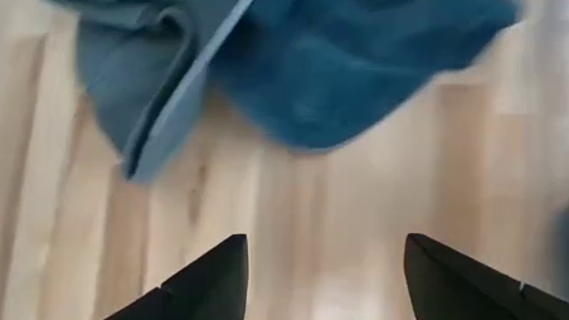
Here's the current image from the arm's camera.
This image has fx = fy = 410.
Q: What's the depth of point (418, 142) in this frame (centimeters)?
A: Point (418, 142) sits about 29.9 centimeters away.
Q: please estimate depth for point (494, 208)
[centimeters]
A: I'd say 27.9 centimeters.
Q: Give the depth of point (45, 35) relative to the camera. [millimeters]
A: 395 millimeters from the camera.
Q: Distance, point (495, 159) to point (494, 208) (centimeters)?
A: About 3.5 centimeters, straight-line.
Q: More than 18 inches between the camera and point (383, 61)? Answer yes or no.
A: No.
